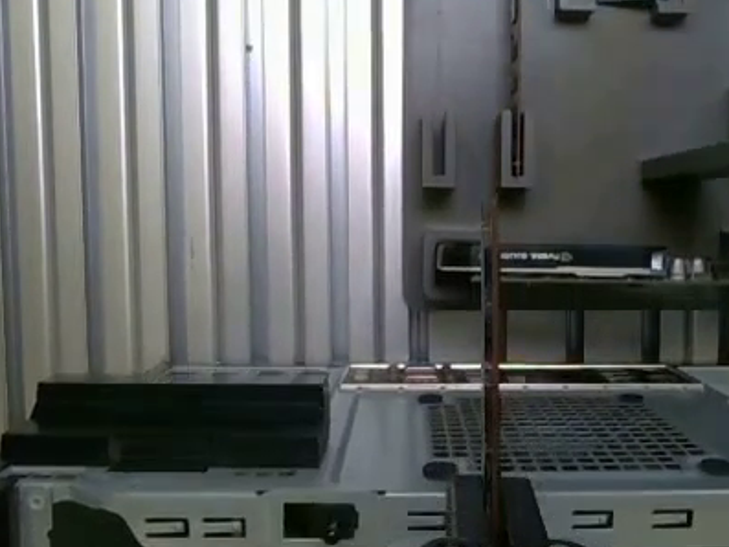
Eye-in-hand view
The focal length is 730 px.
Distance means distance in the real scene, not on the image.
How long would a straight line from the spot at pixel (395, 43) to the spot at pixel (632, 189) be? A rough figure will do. approximately 14cm
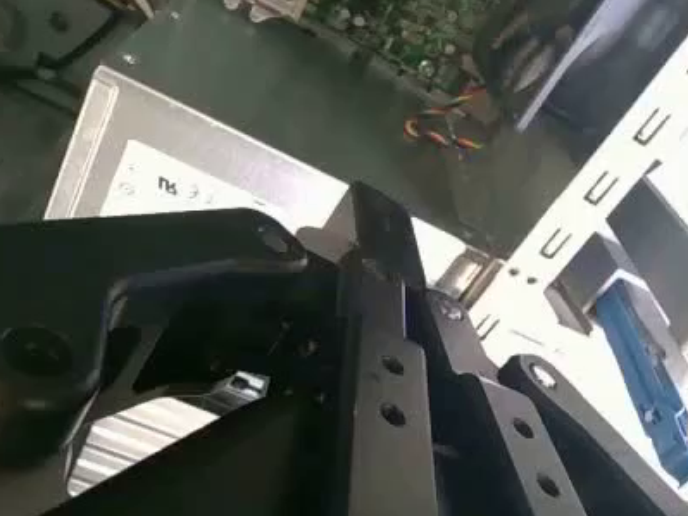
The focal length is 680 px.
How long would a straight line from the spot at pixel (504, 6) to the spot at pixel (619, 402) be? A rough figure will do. approximately 31cm
